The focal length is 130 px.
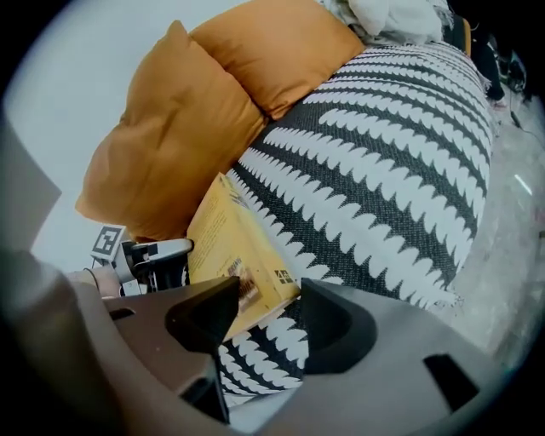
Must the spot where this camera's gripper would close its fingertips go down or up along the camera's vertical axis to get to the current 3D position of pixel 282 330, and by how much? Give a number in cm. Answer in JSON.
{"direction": "down", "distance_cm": 7.2}

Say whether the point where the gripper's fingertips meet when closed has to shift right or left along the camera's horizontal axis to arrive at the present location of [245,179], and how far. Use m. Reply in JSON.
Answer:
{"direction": "left", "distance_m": 0.045}

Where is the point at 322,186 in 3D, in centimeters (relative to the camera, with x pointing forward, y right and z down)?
(14.6, 6.0, -3.8)

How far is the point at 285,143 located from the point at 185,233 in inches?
15.18

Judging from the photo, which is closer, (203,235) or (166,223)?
(203,235)

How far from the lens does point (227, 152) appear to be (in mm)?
272

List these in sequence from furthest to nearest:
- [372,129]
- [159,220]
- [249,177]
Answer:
[159,220] → [249,177] → [372,129]

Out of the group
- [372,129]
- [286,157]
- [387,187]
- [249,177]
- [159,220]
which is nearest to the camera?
[387,187]

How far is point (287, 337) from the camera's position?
11.2cm

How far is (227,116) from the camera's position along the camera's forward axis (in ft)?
0.71

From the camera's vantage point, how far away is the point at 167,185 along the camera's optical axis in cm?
23.0

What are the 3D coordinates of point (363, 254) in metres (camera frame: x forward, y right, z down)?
(0.101, 0.083, 0.032)

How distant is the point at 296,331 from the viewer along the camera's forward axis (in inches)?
4.33

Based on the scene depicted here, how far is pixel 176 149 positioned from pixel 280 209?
0.754 feet

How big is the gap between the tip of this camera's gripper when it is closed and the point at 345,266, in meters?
0.08

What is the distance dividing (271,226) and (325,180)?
0.09m

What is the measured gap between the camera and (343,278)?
10.4 centimetres

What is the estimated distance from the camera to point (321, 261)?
0.12m

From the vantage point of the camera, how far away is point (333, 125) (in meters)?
0.16

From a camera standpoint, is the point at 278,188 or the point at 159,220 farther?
the point at 159,220

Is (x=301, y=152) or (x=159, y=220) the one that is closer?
(x=301, y=152)

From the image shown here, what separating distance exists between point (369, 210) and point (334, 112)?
7.26 inches

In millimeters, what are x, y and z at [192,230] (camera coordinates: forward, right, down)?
(188, -128, 18)

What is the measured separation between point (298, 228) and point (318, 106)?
0.823 ft

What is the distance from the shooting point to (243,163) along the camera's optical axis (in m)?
0.28

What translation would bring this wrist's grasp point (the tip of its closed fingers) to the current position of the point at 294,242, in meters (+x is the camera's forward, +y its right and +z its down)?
(0.038, 0.032, -0.026)

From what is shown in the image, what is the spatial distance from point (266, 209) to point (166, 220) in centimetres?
29.4
